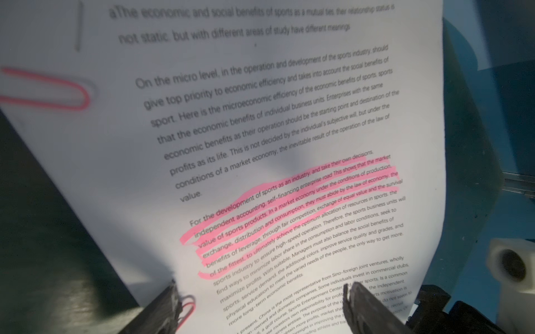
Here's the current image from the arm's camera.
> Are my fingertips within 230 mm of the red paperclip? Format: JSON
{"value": true}
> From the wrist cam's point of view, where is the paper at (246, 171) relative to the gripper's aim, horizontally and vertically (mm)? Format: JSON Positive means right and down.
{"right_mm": -9, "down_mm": -49}
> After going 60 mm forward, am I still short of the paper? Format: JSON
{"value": false}
